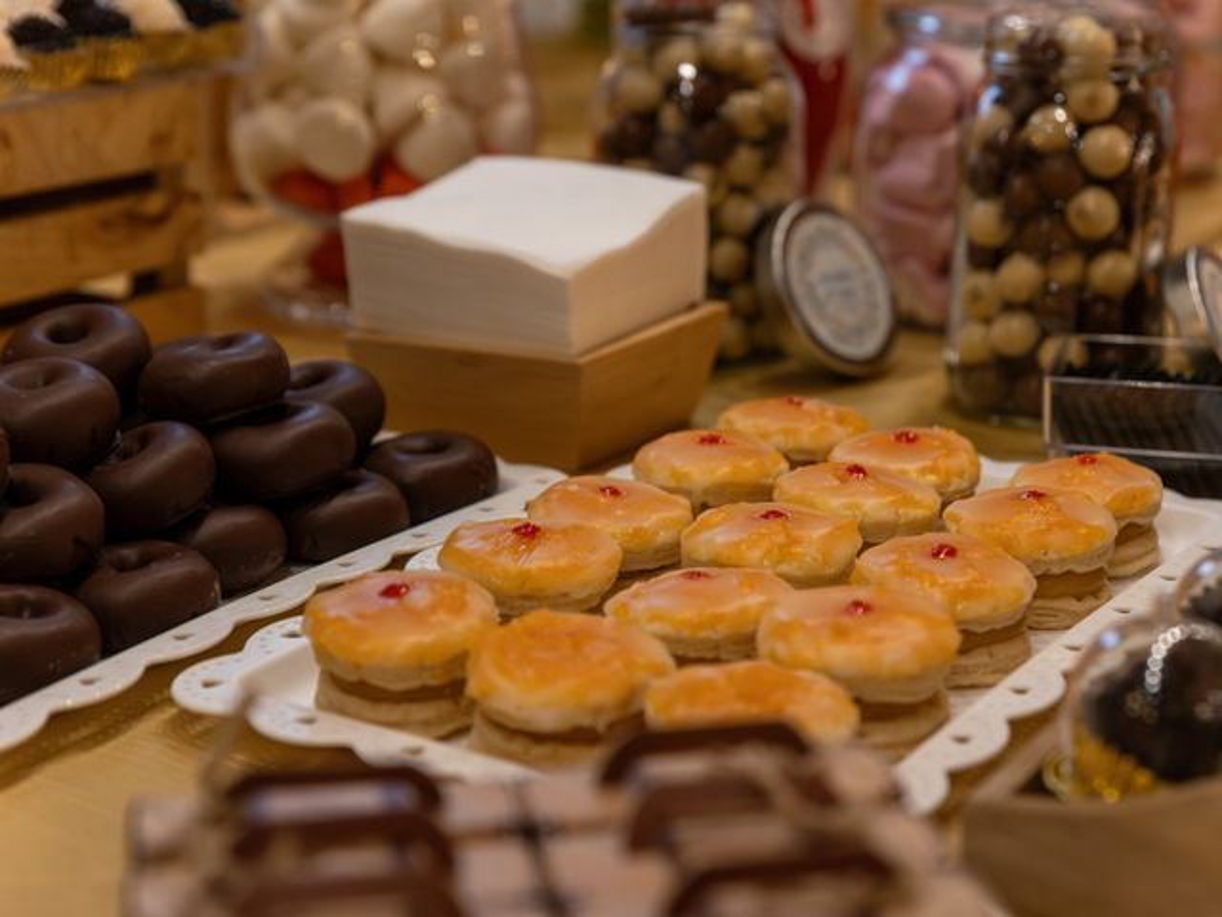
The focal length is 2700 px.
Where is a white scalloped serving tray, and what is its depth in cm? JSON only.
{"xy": [915, 772], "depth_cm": 75.0}
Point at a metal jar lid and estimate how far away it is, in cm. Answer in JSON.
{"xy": [825, 291], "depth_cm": 119.8}
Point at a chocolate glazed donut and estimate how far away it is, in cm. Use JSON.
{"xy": [212, 377], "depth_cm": 90.7}
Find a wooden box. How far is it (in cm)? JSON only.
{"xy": [550, 390], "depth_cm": 104.9}
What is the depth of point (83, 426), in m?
0.875
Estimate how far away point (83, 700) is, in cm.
80.7
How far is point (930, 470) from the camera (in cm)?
94.7
